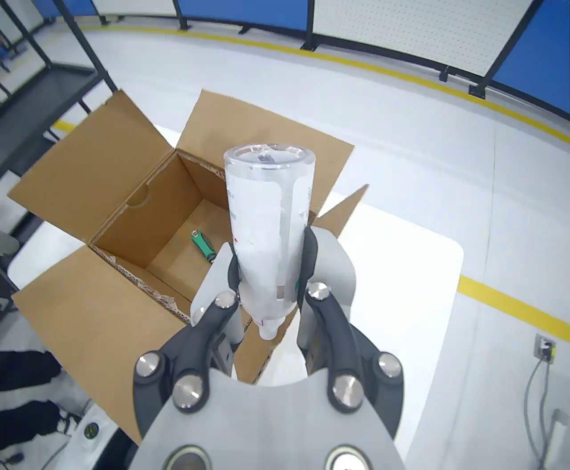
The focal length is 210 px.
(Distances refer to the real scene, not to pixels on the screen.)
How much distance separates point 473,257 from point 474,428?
808mm

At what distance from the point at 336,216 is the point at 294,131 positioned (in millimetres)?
164

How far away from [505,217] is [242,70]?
233.9 cm

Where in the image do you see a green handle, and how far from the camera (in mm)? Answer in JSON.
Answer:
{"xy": [202, 245], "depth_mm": 467}

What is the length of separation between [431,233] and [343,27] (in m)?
2.153

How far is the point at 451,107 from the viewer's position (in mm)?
1659

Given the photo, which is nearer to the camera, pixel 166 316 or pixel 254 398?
pixel 254 398

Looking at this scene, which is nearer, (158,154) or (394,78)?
(158,154)

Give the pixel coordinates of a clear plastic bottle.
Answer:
(267, 213)

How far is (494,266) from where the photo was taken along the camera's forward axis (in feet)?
3.658

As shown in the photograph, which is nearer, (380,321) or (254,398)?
(254,398)

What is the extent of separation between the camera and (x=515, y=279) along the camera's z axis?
1.081 meters

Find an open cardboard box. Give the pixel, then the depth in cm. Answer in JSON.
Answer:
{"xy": [111, 209], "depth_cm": 35.4}

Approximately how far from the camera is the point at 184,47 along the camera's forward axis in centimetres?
212.8

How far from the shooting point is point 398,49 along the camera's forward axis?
168.3 cm

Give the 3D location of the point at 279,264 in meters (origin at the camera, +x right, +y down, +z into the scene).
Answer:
(-0.001, 0.016, 0.102)

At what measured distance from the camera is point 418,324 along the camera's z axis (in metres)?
0.414

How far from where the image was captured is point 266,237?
9.4cm

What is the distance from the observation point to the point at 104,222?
348mm

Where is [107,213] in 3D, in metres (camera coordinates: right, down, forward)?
(-0.291, -0.028, 0.350)
